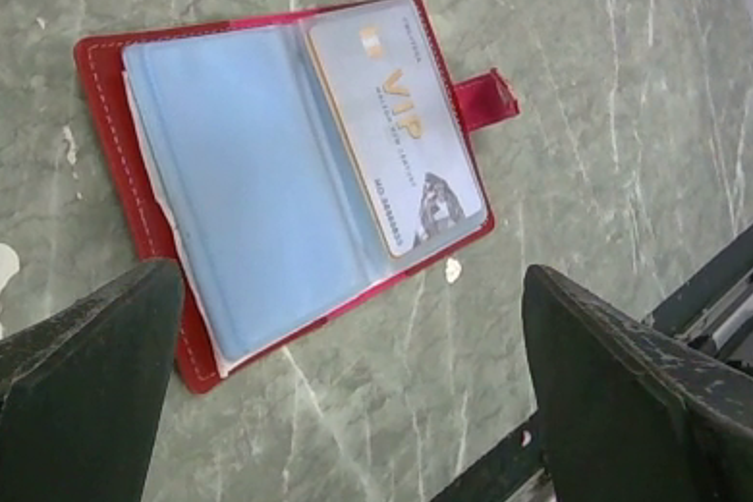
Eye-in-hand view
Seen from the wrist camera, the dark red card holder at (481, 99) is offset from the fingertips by 4.8 cm right.
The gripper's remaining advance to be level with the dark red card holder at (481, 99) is 15.0 cm.
